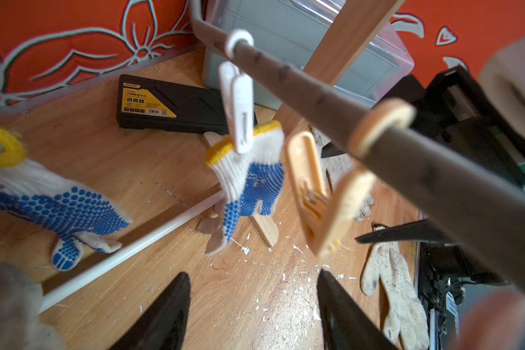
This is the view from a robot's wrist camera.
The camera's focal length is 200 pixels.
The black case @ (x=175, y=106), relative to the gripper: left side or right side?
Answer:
left
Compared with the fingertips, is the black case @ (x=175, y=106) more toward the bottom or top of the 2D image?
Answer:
top
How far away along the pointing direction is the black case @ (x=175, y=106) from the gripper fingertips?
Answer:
29 cm
